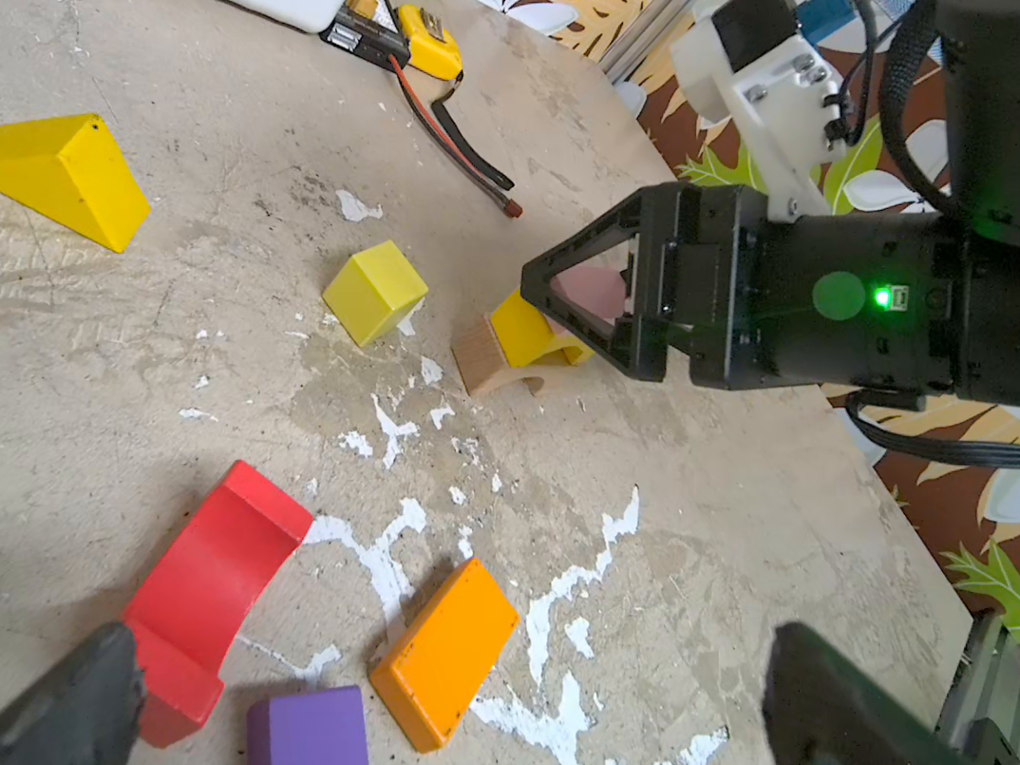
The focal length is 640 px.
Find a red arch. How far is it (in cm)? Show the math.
Pixel: (216, 586)
Edge pixels: (148, 576), (242, 626)
Span in pixels = √((242 - 148)² + (626 - 576)²) = 106 px
Actual span ≈ 3.0 cm
Distance = focal length · actual span / span in pixels = 640 · 3.0 / 106 = 18.1 cm
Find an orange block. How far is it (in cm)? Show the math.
Pixel: (443, 656)
Edge pixels: (396, 720), (502, 593)
Span in pixels = √((502 - 396)² + (720 - 593)²) = 165 px
Actual span ≈ 5.7 cm
Distance = focal length · actual span / span in pixels = 640 · 5.7 / 165 = 22.1 cm
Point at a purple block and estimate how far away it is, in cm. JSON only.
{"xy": [311, 760], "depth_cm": 17.6}
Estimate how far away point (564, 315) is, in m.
0.272
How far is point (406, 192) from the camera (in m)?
0.393
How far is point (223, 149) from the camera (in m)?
0.312
